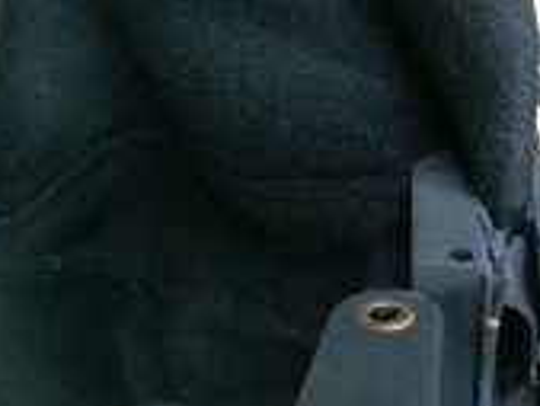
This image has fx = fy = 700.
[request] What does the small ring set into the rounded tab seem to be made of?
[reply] Brass-coloured metal
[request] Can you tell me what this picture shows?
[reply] It shows a close-up of dark fabric with folds and seams, next to a dark rounded tab with a metal eyelet and another dark piece with a small hole in it.
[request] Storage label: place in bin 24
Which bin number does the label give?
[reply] The label gives bin 24.
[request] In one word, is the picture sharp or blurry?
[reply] Blurry
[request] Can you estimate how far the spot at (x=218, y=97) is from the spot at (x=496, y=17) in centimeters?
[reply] 5.4
